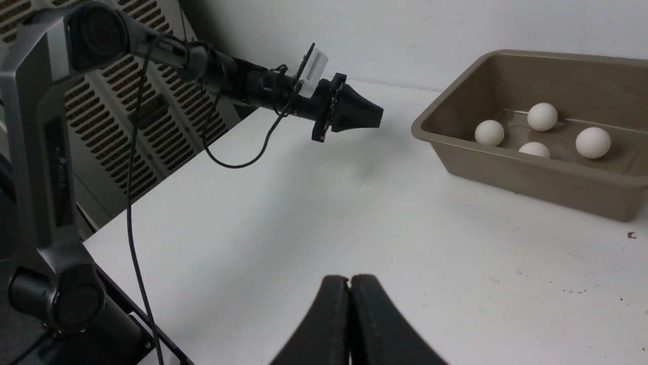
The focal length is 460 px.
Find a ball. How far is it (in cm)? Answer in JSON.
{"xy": [543, 113], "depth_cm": 64.6}
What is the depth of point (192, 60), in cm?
60.7
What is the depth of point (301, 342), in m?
0.083
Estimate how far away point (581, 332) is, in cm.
44.8
